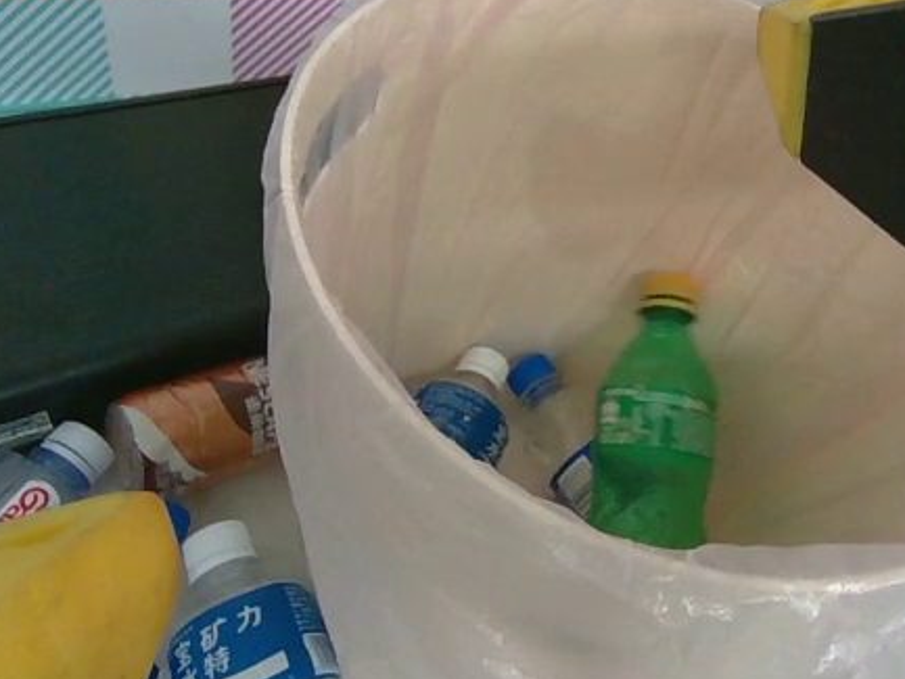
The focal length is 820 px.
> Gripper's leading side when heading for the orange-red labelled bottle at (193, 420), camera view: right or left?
left
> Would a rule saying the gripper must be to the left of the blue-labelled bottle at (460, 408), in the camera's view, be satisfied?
no
